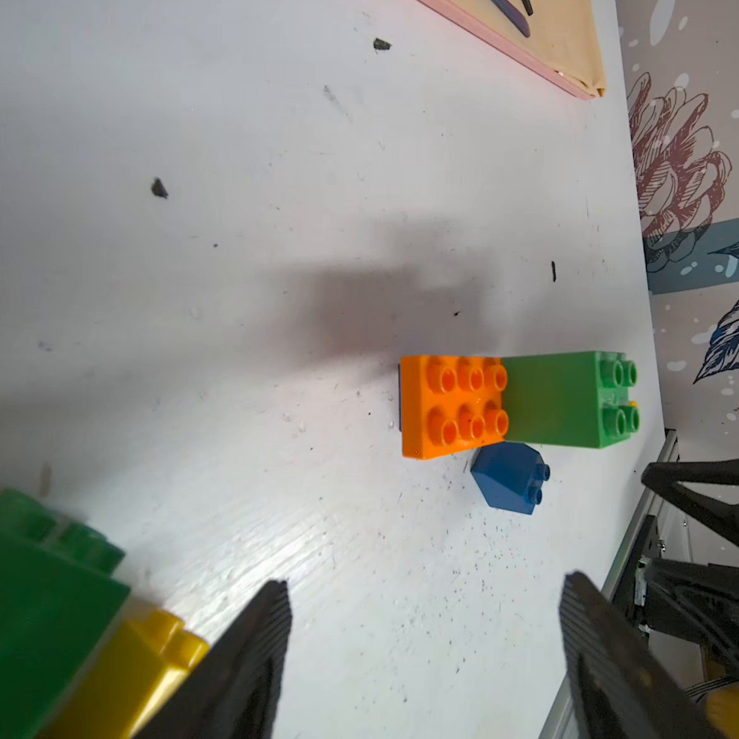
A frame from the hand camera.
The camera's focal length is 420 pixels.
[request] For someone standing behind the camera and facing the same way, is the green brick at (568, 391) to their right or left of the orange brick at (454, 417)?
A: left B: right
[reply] B
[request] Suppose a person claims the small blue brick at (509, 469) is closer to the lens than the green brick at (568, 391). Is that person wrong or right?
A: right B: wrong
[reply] B
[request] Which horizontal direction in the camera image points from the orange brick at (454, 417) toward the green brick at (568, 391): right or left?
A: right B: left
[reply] A
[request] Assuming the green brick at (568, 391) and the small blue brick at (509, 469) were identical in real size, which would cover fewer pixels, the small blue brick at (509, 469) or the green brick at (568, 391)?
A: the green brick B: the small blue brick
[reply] B
